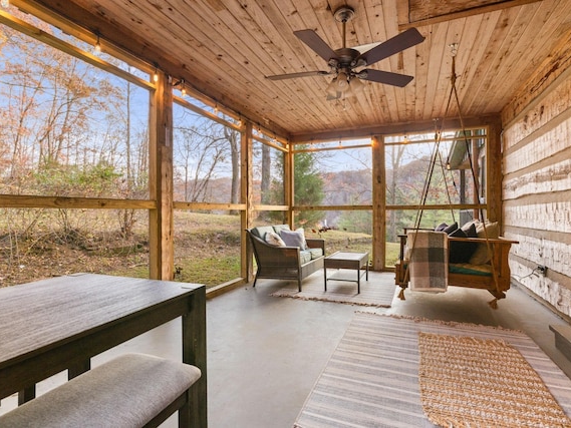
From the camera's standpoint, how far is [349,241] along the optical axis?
20.2ft

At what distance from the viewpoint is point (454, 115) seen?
5.12 metres

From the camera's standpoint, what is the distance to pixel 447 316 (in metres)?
3.14

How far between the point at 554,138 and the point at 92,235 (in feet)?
16.5

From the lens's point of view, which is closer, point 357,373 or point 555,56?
point 357,373

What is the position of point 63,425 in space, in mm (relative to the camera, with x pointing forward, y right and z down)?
(824, -612, 586)

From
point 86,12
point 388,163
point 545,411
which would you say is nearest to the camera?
point 545,411

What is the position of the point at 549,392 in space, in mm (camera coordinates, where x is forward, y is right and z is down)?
(1751, 1635, 1106)

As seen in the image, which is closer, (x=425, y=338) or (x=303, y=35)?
(x=303, y=35)

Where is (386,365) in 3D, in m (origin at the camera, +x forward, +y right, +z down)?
(2.12, 0.75, 1.12)

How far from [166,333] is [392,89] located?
4.12m

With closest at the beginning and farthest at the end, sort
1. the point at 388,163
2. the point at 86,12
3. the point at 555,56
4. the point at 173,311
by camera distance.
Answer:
1. the point at 173,311
2. the point at 86,12
3. the point at 555,56
4. the point at 388,163

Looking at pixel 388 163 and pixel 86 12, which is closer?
pixel 86 12

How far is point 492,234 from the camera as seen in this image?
3.15 m

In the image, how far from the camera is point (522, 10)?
96.3 inches

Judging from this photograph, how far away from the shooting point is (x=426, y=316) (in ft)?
10.3

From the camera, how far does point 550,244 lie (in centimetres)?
328

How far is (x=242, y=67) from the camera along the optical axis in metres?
3.49

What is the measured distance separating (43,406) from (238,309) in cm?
259

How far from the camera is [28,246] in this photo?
2.38 m

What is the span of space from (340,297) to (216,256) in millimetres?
2098

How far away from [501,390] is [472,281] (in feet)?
4.91

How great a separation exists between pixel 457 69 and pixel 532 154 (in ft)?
5.03
